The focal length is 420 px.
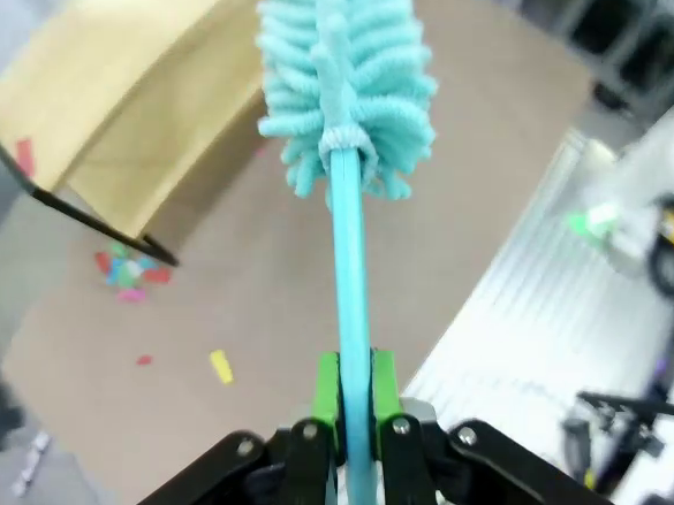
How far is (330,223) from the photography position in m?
0.639

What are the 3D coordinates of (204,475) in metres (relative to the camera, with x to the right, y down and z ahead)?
(-0.032, 0.054, 0.088)

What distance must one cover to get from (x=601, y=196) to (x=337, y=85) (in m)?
0.783

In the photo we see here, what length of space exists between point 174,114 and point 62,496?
1.779m

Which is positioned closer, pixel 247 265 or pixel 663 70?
pixel 247 265

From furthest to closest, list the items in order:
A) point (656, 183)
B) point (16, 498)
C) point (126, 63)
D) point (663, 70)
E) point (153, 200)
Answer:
point (663, 70) > point (16, 498) > point (656, 183) > point (153, 200) > point (126, 63)

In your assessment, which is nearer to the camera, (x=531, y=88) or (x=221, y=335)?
(x=221, y=335)

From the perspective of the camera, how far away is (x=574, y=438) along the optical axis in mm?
664

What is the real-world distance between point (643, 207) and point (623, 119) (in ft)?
4.703

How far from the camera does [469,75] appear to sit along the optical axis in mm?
699

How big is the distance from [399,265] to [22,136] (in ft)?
1.712

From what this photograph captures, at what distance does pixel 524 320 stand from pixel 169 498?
782mm

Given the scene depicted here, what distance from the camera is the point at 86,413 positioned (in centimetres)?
58.0

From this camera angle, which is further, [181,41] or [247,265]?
[247,265]

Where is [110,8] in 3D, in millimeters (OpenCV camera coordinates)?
(-236, -256, 338)

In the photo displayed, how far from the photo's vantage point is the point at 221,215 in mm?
644

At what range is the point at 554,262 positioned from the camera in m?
0.768

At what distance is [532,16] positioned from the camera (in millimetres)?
1665

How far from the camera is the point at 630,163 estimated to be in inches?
24.11

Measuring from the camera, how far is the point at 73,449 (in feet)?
1.859

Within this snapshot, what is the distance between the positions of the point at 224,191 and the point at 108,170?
0.202 meters

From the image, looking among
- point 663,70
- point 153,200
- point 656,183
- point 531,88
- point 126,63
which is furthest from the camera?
point 663,70

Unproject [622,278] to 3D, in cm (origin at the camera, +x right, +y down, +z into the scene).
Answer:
(61.9, 5.6, 76.0)
